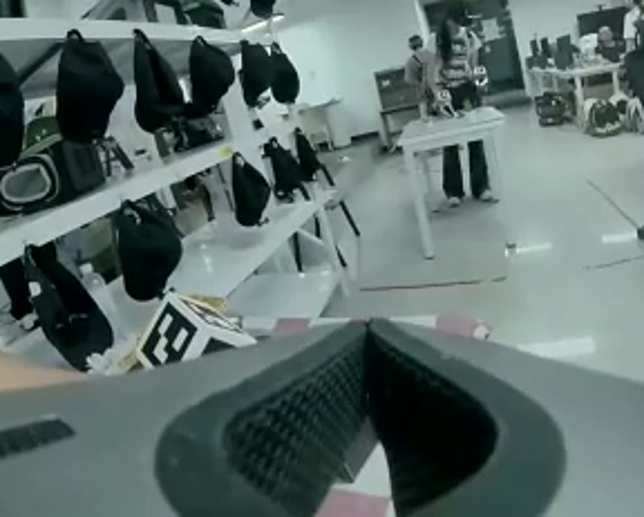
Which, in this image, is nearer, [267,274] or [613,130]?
[267,274]

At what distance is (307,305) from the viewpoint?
67.44 inches

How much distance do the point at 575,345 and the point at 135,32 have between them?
5.954 feet

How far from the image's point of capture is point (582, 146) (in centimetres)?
273.1

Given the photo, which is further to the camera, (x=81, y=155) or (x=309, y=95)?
(x=309, y=95)

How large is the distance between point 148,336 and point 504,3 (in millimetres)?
5453

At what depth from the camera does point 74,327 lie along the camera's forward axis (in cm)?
64.0

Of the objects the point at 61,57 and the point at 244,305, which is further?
the point at 244,305

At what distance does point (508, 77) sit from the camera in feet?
12.888

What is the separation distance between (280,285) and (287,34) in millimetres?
3859

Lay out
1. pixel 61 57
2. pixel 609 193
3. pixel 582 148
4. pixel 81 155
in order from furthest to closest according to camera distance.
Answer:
pixel 582 148 > pixel 609 193 > pixel 81 155 > pixel 61 57

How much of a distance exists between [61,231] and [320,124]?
4.267 meters

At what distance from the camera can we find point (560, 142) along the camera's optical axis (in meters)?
3.041

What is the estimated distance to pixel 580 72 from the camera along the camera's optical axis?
2.820 m

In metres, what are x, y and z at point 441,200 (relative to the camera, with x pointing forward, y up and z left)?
(2.762, 0.472, -1.027)

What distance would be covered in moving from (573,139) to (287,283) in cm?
342.6

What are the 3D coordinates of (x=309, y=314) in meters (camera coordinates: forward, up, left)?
(1.630, -0.261, 0.058)

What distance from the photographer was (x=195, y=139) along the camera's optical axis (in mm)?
1542

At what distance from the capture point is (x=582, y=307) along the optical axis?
4.118 feet

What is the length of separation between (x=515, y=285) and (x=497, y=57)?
13.309 feet

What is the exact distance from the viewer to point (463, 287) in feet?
5.588

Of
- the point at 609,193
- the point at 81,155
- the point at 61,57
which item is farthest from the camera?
the point at 609,193

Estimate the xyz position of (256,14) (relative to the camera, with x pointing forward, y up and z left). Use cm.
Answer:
(127.0, 108.1, 33.9)
